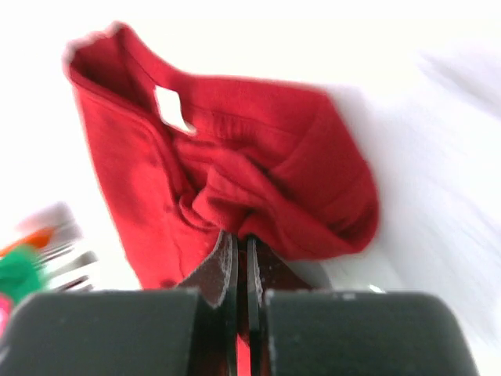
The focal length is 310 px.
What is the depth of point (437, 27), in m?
0.069
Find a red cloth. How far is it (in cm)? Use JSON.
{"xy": [272, 168], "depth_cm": 11.4}
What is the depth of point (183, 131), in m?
0.147
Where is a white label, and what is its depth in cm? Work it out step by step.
Pixel: (167, 98)
Opposite edges: (160, 87), (182, 131)
Apparent size = sqrt((182 - 160)**2 + (131 - 87)**2) = 49 px
True size ~ 2.5 cm
Distance from the camera = focal length * true size / apparent size = 310 * 2.5 / 49 = 15.8 cm
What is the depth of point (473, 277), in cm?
8.4
